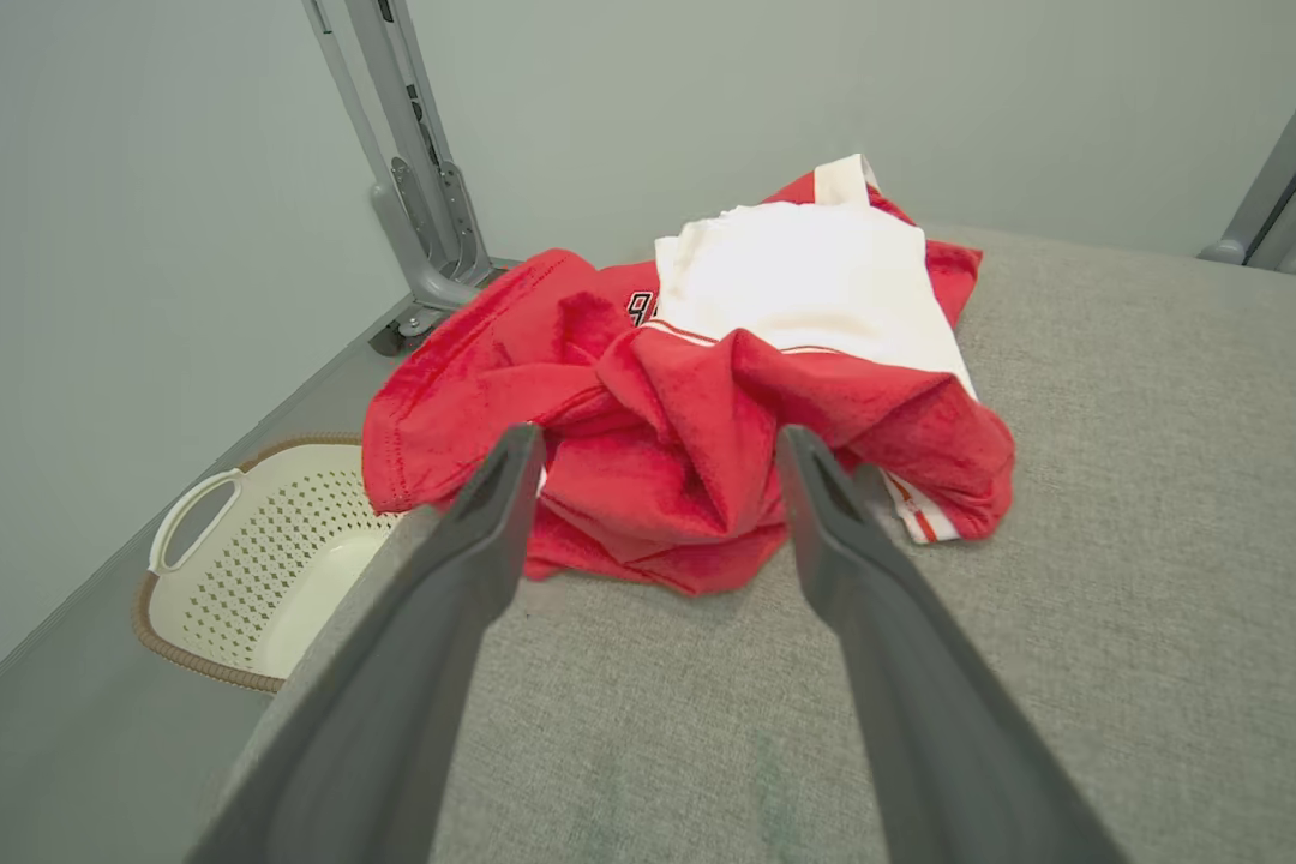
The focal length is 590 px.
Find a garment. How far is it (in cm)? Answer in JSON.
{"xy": [612, 355], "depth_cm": 21.8}
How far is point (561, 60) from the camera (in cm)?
73.0
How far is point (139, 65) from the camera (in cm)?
53.9
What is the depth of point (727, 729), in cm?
19.2
